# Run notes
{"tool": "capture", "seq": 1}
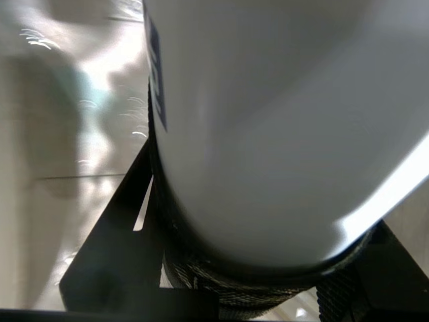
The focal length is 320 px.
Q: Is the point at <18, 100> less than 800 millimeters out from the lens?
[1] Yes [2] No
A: 1
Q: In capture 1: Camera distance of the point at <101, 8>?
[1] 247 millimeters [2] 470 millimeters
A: 2
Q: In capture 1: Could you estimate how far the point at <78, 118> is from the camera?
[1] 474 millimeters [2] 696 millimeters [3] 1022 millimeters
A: 1
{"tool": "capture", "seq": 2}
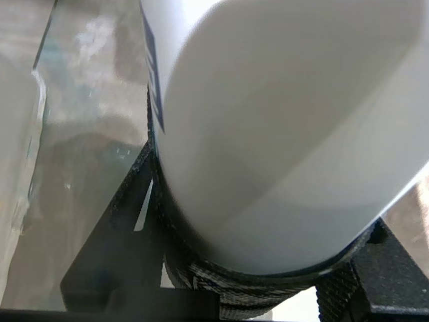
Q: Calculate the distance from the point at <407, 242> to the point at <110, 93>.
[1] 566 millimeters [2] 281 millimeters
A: 2
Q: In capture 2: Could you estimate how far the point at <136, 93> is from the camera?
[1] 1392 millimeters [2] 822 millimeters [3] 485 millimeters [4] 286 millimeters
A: 4
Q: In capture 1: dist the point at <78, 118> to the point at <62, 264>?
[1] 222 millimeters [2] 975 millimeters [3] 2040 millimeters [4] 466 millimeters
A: 1
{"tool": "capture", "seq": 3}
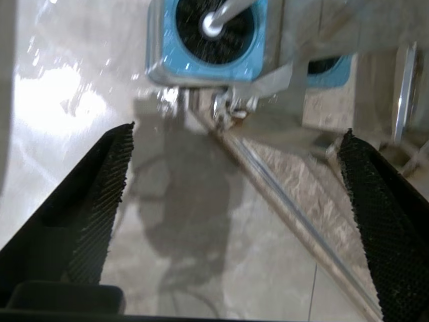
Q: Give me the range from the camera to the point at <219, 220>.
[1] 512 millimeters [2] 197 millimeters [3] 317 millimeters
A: 1
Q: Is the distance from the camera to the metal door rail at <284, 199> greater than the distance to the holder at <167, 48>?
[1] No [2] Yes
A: 2
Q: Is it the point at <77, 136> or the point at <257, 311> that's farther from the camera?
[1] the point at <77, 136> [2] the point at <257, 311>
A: 2
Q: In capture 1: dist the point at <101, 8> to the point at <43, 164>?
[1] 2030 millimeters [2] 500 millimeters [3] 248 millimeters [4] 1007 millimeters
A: 3
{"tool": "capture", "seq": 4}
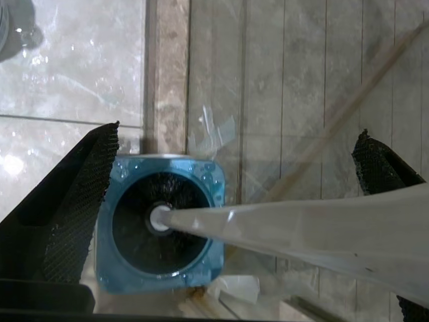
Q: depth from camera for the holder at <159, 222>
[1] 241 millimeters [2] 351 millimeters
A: 1
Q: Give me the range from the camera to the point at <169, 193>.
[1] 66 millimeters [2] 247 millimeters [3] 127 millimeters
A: 2
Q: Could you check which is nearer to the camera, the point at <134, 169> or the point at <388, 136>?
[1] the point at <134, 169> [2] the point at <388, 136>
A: 1
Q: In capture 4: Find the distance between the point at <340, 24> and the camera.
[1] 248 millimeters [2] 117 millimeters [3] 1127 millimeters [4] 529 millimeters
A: 4
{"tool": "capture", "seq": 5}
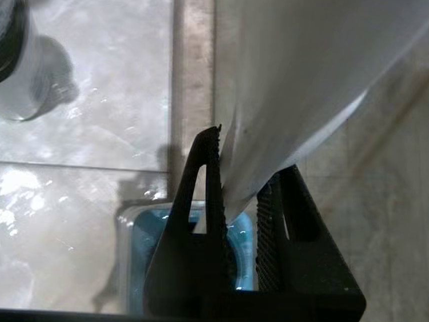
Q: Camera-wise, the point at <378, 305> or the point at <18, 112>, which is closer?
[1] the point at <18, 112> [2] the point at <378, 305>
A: 1
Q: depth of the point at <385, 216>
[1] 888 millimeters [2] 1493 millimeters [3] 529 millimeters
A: 3
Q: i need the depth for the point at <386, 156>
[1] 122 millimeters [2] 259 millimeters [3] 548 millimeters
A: 3
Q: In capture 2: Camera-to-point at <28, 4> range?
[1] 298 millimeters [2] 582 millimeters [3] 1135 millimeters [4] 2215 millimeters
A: 1
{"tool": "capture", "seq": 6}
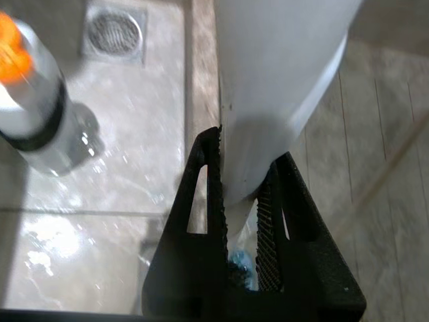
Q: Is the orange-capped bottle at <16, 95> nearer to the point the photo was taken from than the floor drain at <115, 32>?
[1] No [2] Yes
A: 2
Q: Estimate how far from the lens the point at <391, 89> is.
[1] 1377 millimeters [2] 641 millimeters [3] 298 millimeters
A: 2
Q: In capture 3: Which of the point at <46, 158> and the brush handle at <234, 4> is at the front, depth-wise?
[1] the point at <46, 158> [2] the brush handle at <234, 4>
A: 2
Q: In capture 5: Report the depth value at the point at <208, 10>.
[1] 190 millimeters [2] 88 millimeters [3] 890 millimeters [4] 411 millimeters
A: 4
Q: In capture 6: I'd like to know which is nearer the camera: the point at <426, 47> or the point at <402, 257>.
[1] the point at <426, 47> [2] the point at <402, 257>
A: 2
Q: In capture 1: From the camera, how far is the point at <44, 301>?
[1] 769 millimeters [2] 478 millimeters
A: 2
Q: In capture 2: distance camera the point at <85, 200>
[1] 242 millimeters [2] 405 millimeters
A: 1
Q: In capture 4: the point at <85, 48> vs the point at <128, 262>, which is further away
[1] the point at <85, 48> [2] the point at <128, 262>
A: 1
